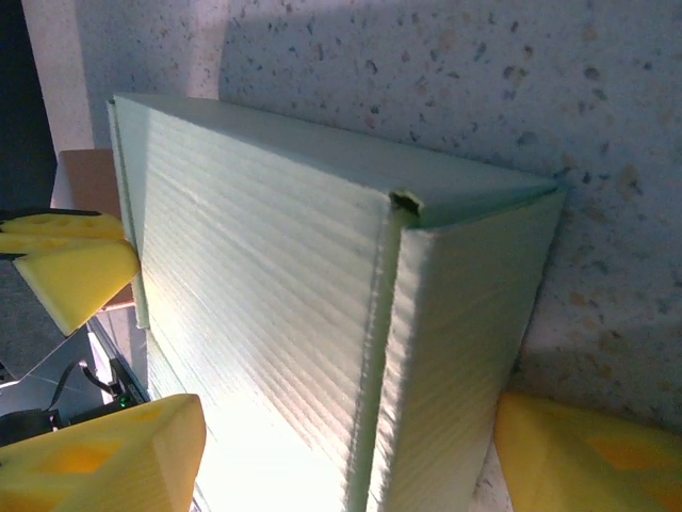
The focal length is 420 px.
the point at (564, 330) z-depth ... 3 inches.
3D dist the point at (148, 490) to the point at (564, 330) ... 3 inches.
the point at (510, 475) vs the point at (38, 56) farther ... The point at (38, 56).
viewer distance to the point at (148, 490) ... 3 inches.
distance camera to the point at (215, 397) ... 5 inches.
